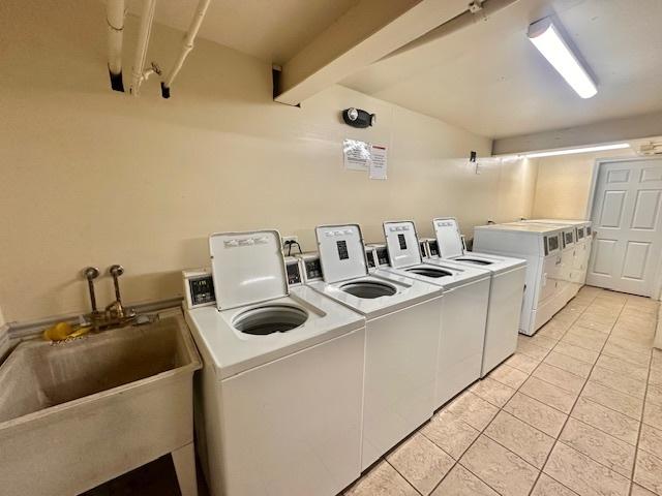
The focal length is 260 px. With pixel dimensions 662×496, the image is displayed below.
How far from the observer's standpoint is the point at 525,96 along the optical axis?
81.3 inches

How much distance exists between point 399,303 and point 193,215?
119 cm

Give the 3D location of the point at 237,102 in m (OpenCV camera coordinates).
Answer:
(-0.54, -0.83, 1.51)

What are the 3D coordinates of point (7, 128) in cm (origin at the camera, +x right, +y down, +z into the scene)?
(-125, -46, 102)

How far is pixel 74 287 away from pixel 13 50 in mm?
959

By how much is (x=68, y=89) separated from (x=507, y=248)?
11.2ft

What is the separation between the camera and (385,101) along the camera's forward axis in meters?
2.20

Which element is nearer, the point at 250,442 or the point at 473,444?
the point at 250,442

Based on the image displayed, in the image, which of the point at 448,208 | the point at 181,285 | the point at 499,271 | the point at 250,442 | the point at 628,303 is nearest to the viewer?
the point at 250,442

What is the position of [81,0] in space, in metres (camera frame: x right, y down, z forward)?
(-1.03, -1.02, 1.09)

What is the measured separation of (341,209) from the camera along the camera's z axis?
2068 mm

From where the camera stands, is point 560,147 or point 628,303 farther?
point 628,303

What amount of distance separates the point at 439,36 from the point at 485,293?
5.01 feet

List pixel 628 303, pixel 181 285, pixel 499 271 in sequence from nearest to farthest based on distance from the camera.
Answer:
1. pixel 181 285
2. pixel 499 271
3. pixel 628 303

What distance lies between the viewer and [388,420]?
138 cm

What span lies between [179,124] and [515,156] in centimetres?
417

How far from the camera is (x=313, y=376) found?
1.01 meters

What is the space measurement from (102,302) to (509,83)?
2.78m

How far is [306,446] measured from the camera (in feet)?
3.43

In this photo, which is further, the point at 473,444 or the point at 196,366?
the point at 473,444

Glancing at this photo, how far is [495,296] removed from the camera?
1.90 metres

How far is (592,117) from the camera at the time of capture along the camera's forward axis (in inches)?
101

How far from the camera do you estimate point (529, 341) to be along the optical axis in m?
2.60
